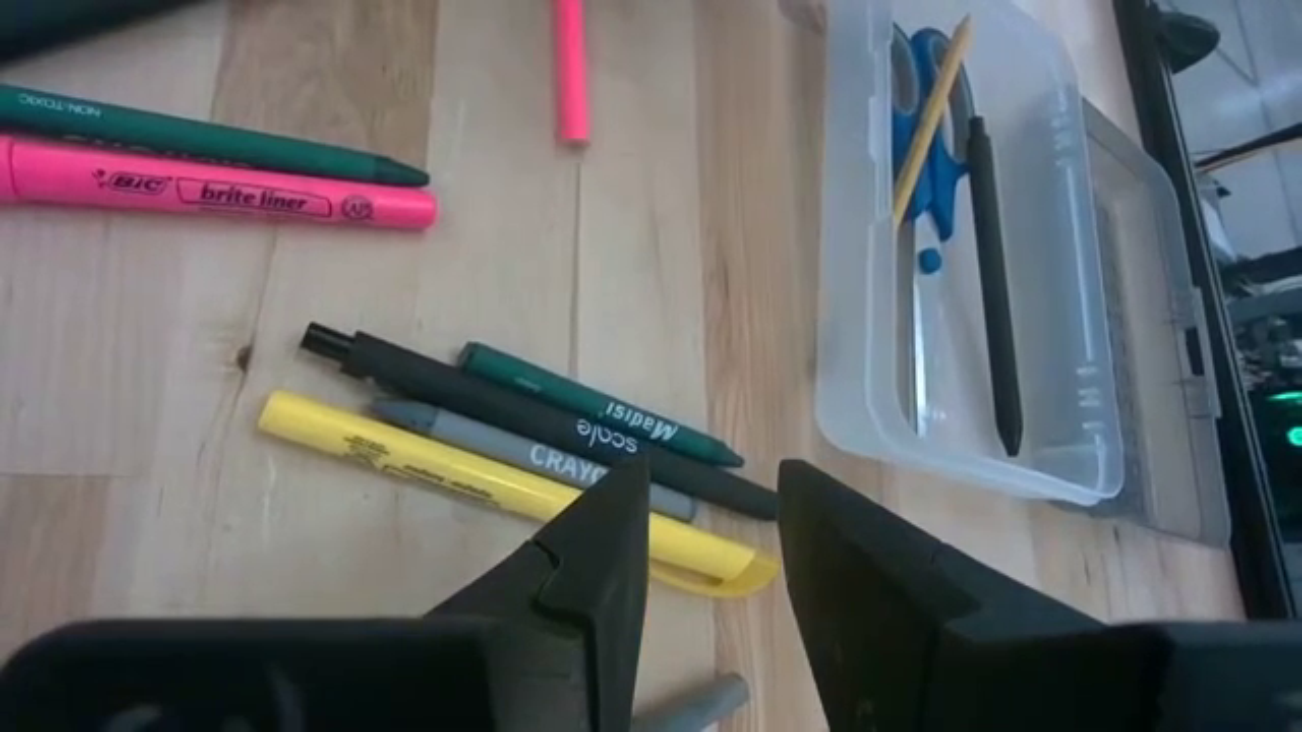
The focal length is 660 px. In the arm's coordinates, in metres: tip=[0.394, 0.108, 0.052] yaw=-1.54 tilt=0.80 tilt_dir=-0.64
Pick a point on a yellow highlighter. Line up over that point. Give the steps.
Yellow highlighter: at (468, 482)
Spot straight below the gripper: (546, 498)
Offset right in the picture ≈ -0.023 m
Offset up in the picture ≈ 0.002 m
Picture right, in the arm's axes = (cos(yaw), sin(yaw)) = (cos(-1.54), sin(-1.54)) = (0.031, -1.000)
Picture up, in the arm's axes = (-sin(yaw), cos(yaw)) = (1.000, 0.031)
Move = offset right × picture right + offset up × picture up = -0.023 × (0.031, -1.000) + 0.002 × (1.000, 0.031) = (0.001, 0.023) m
Goal = tip + move = (0.394, 0.108) + (0.001, 0.023) = (0.395, 0.131) m
Distance to move = √(0.001² + 0.023²) = 0.023 m
Lined up before moving (within 0.02 m)? 0.023 ≥ 0.02, so no
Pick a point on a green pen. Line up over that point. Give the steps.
Green pen: at (204, 139)
Spot straight below the gripper: (546, 498)
Offset right in the picture ≈ -0.082 m
Offset up in the picture ≈ 0.069 m
Picture right, in the arm's axes = (cos(yaw), sin(yaw)) = (cos(-1.54), sin(-1.54)) = (0.031, -1.000)
Picture up, in the arm's axes = (-sin(yaw), cos(yaw)) = (1.000, 0.031)
Move = offset right × picture right + offset up × picture up = -0.082 × (0.031, -1.000) + 0.069 × (1.000, 0.031) = (0.066, 0.084) m
Goal = tip + move = (0.394, 0.108) + (0.066, 0.084) = (0.460, 0.192) m
Distance to move = √(0.066² + 0.084²) = 0.107 m
Lined up before moving (within 0.02 m)? 0.107 ≥ 0.02, so no
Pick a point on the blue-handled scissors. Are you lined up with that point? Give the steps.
Blue-handled scissors: at (936, 155)
Spot straight below the gripper: (546, 498)
Offset right in the picture ≈ 0.162 m
Offset up in the picture ≈ 0.144 m
Picture right, in the arm's axes = (cos(yaw), sin(yaw)) = (cos(-1.54), sin(-1.54)) = (0.031, -1.000)
Picture up, in the arm's axes = (-sin(yaw), cos(yaw)) = (1.000, 0.031)
Move = offset right × picture right + offset up × picture up = 0.162 × (0.031, -1.000) + 0.144 × (1.000, 0.031) = (0.149, -0.158) m
Goal = tip + move = (0.394, 0.108) + (0.149, -0.158) = (0.543, -0.050) m
Distance to move = √(0.149² + (-0.158)²) = 0.217 m
Lined up (within 0.02 m)? 0.217 ≥ 0.02, so no
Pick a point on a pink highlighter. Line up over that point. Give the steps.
Pink highlighter: at (214, 194)
Spot straight below the gripper: (546, 498)
Offset right in the picture ≈ -0.079 m
Offset up in the picture ≈ 0.057 m
Picture right, in the arm's axes = (cos(yaw), sin(yaw)) = (cos(-1.54), sin(-1.54)) = (0.031, -1.000)
Picture up, in the arm's axes = (-sin(yaw), cos(yaw)) = (1.000, 0.031)
Move = offset right × picture right + offset up × picture up = -0.079 × (0.031, -1.000) + 0.057 × (1.000, 0.031) = (0.055, 0.081) m
Goal = tip + move = (0.394, 0.108) + (0.055, 0.081) = (0.449, 0.189) m
Distance to move = √(0.055² + 0.081²) = 0.098 m
Lined up before moving (within 0.02 m)? 0.098 ≥ 0.02, so no
